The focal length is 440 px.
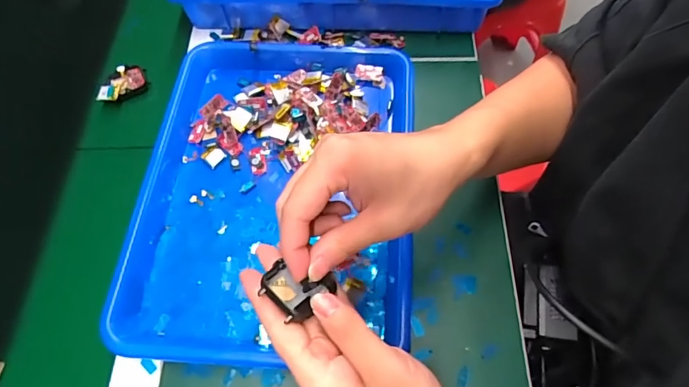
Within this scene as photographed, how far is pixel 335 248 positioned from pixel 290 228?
0.031m

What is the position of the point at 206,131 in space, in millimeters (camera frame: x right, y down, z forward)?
(-144, -64, 459)

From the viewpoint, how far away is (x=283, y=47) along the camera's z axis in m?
0.485

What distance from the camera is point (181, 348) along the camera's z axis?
34.9cm

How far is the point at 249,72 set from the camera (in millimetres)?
502

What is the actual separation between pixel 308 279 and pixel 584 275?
25.8cm

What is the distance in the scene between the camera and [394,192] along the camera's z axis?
0.255 m

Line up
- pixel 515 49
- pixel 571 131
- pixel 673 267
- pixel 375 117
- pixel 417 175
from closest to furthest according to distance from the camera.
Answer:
pixel 417 175 < pixel 673 267 < pixel 571 131 < pixel 375 117 < pixel 515 49

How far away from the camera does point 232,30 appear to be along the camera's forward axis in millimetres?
530

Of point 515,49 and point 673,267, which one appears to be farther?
point 515,49

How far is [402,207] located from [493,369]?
0.620ft

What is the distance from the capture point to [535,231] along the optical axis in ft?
1.713

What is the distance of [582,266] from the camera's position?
0.380 m

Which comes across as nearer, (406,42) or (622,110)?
(622,110)

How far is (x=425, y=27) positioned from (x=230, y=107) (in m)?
0.241

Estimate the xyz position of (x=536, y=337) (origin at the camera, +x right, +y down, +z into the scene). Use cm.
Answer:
(18.1, 13.6, 41.2)

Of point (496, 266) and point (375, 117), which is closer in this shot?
point (496, 266)

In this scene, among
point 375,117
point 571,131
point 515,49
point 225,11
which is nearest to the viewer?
point 571,131

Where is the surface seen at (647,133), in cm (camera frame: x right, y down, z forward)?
(19.9, -4.0, 28.5)

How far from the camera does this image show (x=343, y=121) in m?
0.432

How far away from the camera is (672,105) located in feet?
0.874

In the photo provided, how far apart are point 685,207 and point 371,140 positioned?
0.203 meters

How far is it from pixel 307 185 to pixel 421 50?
0.326 meters
